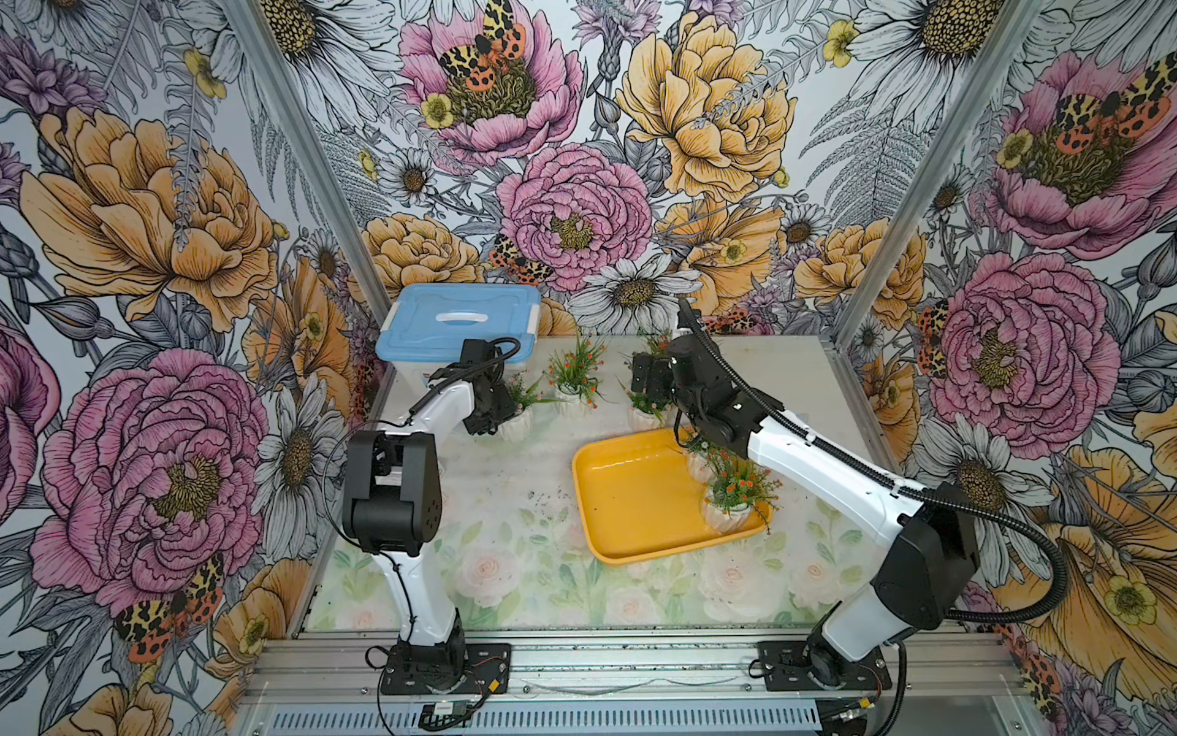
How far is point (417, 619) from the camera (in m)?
0.608
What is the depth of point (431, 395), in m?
0.639
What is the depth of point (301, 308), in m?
0.880
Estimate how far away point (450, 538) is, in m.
0.901
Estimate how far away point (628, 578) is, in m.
0.850
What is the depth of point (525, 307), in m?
1.068
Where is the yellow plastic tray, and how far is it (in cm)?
(638, 498), 94.7 cm
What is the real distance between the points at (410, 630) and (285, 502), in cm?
39.2
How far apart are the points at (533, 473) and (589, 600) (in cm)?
29.0
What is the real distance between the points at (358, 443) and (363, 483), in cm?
4.6
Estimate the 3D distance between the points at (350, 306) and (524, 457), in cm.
52.5
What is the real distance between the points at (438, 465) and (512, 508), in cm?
42.0
